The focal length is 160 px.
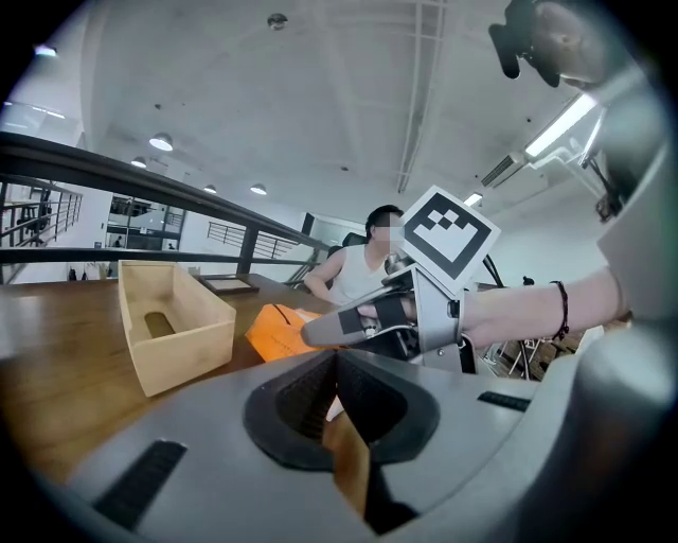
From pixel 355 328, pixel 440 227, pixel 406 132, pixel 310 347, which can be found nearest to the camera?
pixel 440 227

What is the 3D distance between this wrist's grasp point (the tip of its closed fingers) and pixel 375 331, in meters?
0.025

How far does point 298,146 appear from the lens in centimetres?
330.9

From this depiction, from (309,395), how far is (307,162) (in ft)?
16.488

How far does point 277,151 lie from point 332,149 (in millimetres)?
1574

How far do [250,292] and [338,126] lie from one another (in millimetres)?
3568

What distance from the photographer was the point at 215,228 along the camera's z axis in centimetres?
562.9

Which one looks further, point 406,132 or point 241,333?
point 406,132

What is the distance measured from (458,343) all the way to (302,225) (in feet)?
19.056

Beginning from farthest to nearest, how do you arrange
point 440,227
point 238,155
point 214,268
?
point 214,268 → point 238,155 → point 440,227

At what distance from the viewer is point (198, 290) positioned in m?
0.200

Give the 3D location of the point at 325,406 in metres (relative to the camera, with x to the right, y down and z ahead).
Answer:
(-0.008, 0.092, 0.090)

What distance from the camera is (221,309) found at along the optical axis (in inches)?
7.13

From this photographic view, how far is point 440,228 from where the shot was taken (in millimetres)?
99

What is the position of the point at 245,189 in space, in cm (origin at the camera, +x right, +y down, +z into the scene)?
(-338.9, -303.0, 502.6)

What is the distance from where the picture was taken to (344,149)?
3141mm

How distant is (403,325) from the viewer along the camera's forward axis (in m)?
0.113

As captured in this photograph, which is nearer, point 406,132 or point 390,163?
point 406,132

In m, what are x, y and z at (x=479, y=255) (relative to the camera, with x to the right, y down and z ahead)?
(0.093, -0.011, 0.085)

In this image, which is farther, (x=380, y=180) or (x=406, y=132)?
(x=380, y=180)

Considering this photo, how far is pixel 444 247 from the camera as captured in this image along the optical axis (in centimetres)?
9.4

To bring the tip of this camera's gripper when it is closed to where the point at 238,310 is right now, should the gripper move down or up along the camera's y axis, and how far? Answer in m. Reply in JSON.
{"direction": "down", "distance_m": 0.035}

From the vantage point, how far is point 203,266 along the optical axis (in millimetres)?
5249

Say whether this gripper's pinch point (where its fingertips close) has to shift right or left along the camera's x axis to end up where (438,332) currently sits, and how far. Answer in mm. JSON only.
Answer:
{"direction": "right", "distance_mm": 56}

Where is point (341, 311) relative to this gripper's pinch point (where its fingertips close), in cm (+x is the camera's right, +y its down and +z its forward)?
(-0.5, -2.1, 1.9)

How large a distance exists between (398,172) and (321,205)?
2537 millimetres

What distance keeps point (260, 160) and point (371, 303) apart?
5.743 meters
